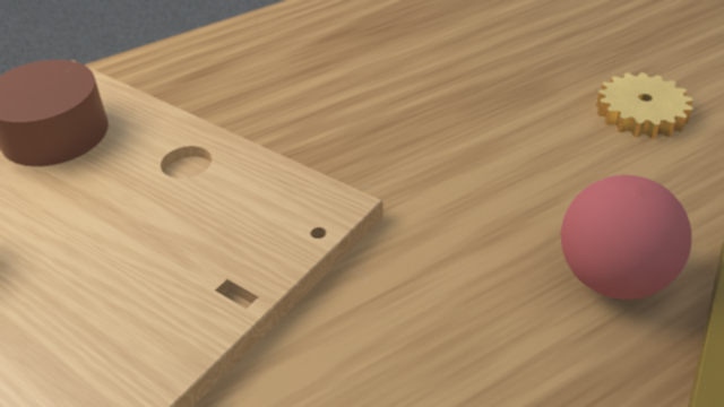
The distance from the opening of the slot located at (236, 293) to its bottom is 0.007 metres.
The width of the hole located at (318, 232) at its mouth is 0.006 metres.
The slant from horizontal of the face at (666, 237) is 50 deg.
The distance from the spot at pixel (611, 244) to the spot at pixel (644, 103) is 0.124 metres.
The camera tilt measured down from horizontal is 42 deg.
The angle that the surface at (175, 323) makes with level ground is 0 deg.
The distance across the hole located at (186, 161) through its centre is 0.022 metres.
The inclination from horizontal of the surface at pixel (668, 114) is 1 deg.
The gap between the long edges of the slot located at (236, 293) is 0.007 metres.
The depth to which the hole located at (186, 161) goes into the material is 0.006 metres.
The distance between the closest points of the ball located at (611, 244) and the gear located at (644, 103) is 0.068 metres.
